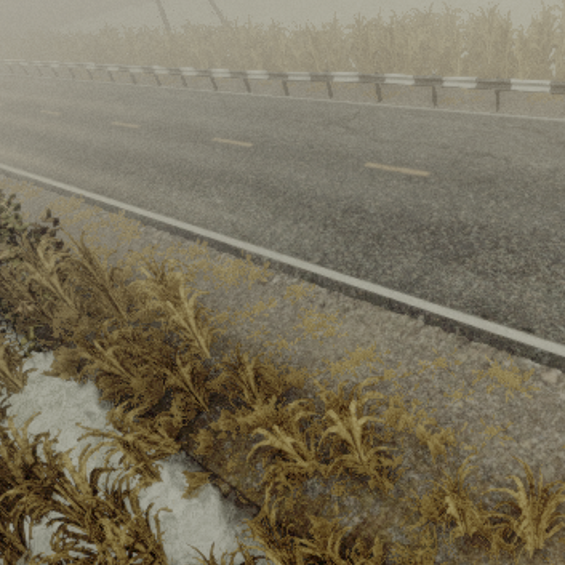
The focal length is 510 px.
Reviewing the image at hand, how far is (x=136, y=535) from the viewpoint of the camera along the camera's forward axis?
609 cm

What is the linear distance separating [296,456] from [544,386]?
3.38 m

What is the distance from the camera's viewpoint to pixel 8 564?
5.21m

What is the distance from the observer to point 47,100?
25541mm

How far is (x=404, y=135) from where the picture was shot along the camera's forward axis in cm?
1300

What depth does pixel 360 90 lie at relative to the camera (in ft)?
56.7

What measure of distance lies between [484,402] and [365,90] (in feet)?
44.0

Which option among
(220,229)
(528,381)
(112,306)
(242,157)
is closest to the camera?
(528,381)

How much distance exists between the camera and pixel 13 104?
26.2 m

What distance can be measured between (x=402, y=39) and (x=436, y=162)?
7131 mm

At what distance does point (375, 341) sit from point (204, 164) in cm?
885

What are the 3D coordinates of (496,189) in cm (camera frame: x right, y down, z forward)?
(437, -189, 981)

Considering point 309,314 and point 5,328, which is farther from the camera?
point 5,328

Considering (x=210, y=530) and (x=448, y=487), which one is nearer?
(x=448, y=487)

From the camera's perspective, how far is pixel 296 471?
6.23 metres

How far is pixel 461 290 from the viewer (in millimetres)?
8000

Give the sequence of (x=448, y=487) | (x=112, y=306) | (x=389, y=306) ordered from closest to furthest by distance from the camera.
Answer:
(x=448, y=487), (x=389, y=306), (x=112, y=306)

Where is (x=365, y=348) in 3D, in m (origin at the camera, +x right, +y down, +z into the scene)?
(1.34, 1.02, 7.92)

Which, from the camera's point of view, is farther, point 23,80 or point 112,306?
point 23,80

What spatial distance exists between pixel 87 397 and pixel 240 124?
404 inches

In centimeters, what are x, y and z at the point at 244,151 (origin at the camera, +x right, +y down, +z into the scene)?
(-98, -371, 1478)

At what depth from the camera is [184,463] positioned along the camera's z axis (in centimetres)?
762
